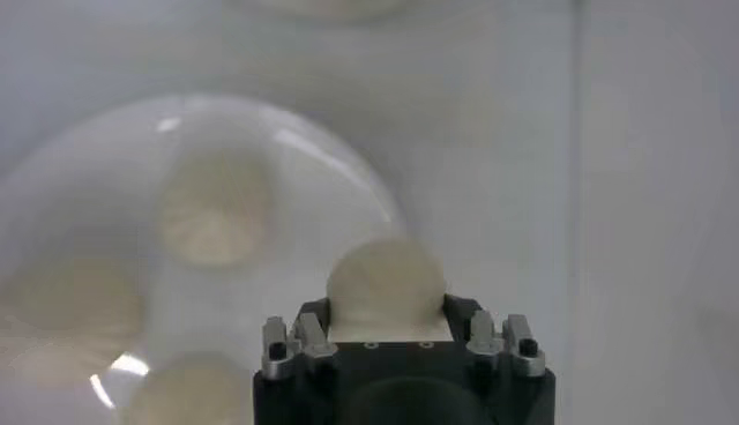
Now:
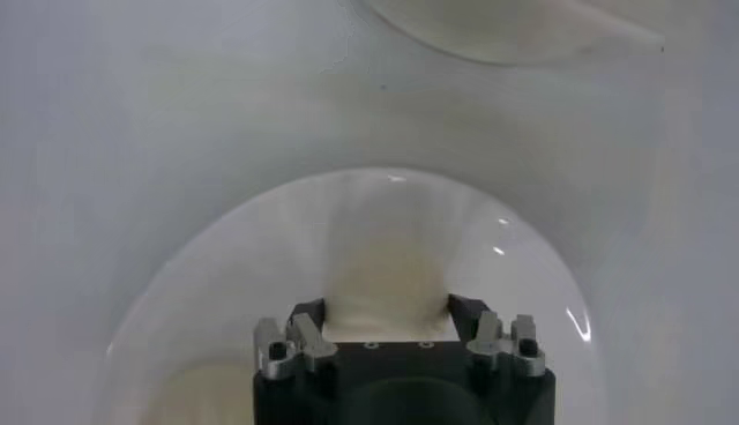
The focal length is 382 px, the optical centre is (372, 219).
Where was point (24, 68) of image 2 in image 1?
out of view
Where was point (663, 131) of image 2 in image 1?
[461, 85]
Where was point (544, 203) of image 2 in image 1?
[364, 138]
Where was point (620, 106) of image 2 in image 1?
[425, 65]
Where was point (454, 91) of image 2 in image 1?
[282, 47]
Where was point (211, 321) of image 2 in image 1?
[63, 224]
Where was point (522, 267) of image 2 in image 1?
[338, 182]
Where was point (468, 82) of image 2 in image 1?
[294, 41]
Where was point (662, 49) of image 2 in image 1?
[457, 22]
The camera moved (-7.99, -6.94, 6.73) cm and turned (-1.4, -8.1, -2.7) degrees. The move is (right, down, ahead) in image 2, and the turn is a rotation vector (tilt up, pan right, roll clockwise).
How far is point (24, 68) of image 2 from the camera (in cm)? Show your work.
Same point in image 1: out of view, so can't triangulate
Estimated depth ≈ 20.6 cm
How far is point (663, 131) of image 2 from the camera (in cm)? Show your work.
Same point in image 1: (461, 85)
Lens distortion: small
With the camera's turn undone = (461, 85) rotated by (1.4, 8.1, 2.7) degrees = (528, 74)
Parallax in x = 528 − 663 = -135 px
Pixels from centre = 528 − 372 = 156 px
Depth = (focal length × move right − pixels from centre × move ahead) ÷ parallax = (382 × (-7.99) − 156 × 6.73) ÷ (-135) = (-3052.18 − 1049.88) ÷ (-135) = -4102.06 ÷ (-135) = 30.4 cm
